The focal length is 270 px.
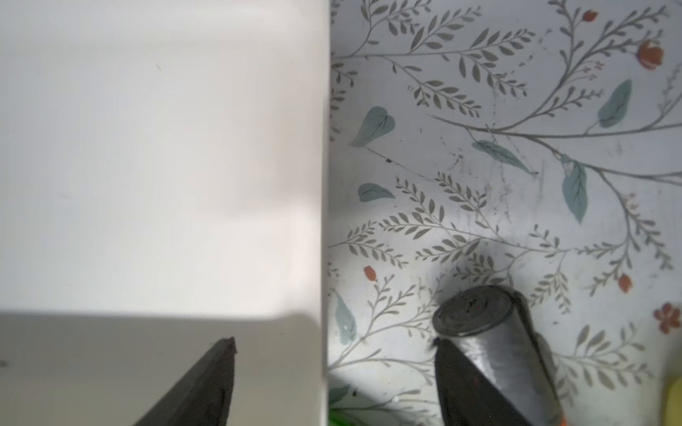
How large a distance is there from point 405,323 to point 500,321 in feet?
0.188

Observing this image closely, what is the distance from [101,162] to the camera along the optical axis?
17.1 cm

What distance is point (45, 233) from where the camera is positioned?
0.174 m

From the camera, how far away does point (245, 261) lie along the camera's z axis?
0.173 m

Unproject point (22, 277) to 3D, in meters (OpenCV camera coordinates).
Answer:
(-0.210, 0.039, 0.176)

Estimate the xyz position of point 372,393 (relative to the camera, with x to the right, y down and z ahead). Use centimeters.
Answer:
(2.0, 10.7, 17.8)

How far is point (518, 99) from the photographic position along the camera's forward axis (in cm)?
17.1

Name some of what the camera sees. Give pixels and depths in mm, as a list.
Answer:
- dark grey roll (494, 331): 134 mm

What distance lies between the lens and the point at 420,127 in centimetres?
17.2

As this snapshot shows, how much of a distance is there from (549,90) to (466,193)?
0.263 feet

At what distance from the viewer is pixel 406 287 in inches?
6.90

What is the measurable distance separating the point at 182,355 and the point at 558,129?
275 millimetres

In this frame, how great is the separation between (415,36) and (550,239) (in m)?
0.148

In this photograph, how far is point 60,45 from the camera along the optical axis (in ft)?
0.548

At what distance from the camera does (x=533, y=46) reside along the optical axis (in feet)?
0.556
